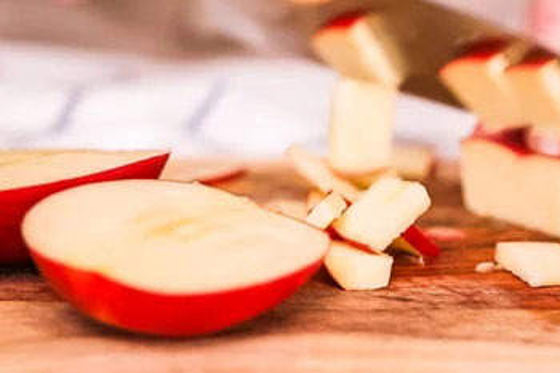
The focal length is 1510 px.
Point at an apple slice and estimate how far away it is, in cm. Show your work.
Pixel: (168, 256)
Endpoints: (28, 244), (319, 266)
Size in pixels = sqrt((319 - 28)**2 + (266 - 244)**2) = 292 px
True size ~ 7.4 cm
Depth = focal length * true size / size in pixels = 1510 * 7.4 / 292 = 38.3 cm
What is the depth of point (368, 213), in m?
0.420
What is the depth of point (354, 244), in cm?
42.0
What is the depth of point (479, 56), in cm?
48.1
